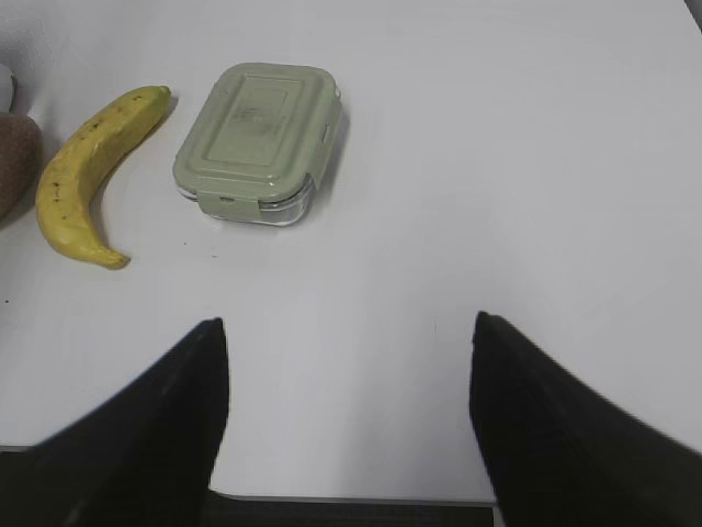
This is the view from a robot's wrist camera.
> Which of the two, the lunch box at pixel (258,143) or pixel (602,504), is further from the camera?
The lunch box at pixel (258,143) sits farther back.
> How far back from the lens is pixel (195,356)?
I'd estimate 3.9 in.
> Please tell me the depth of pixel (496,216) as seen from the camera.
Depth: 16.5 in.
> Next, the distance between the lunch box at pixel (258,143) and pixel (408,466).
About 9.5 in, straight-line.
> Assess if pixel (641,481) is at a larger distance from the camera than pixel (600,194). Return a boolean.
False
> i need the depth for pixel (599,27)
It's about 21.4 in away.
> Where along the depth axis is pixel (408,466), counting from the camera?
Somewhere near 12.6 in.
